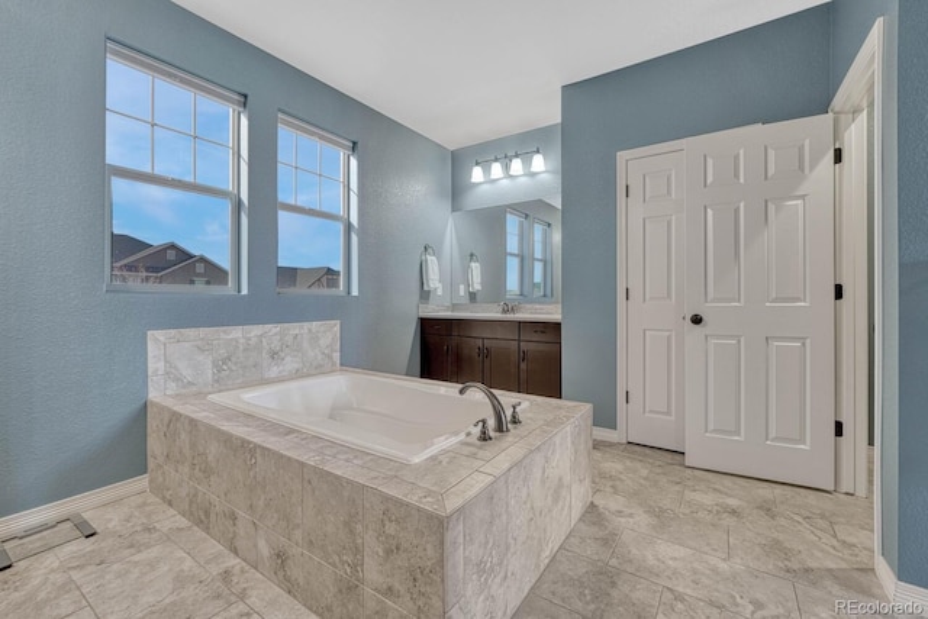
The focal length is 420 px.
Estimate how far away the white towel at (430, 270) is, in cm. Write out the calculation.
Endpoints: (429, 254), (432, 290)
True size ≈ 36.1 cm
Size in pixels = √((432 - 429)² + (290 - 254)²) = 36 px
Depth = focal length · true size / size in pixels = 420 · 36.1 / 36 = 421.2 cm
